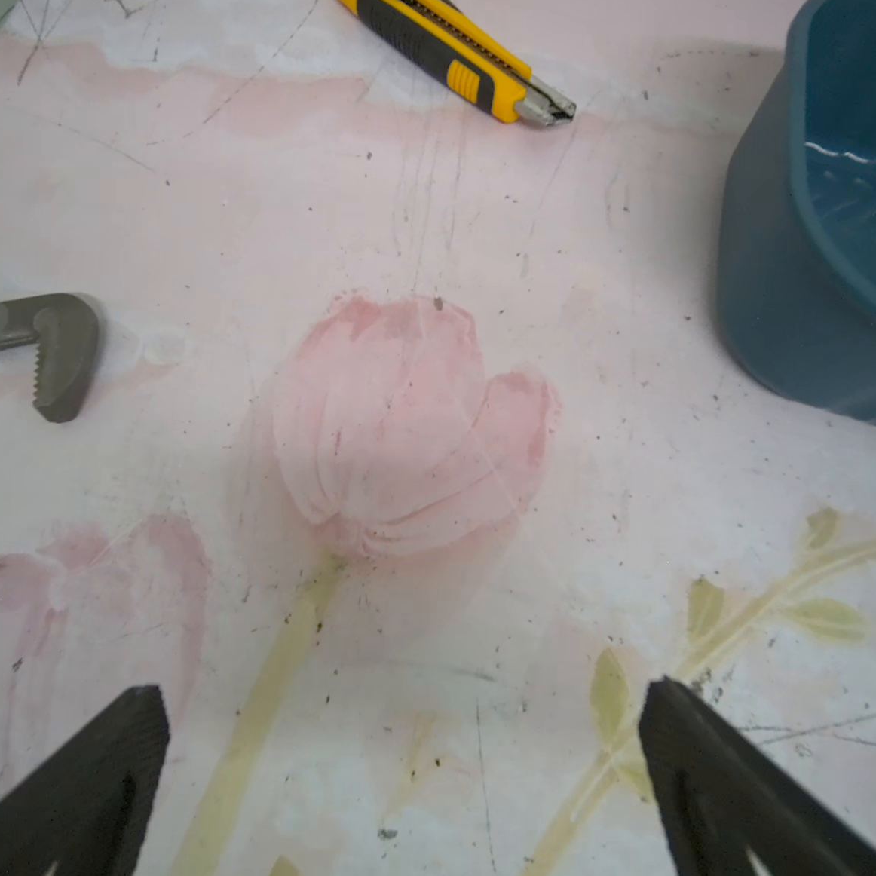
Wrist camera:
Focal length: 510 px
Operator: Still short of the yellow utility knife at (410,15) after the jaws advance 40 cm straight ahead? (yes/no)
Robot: no
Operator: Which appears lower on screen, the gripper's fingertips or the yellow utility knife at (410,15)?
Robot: the gripper's fingertips
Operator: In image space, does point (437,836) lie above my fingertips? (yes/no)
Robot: no
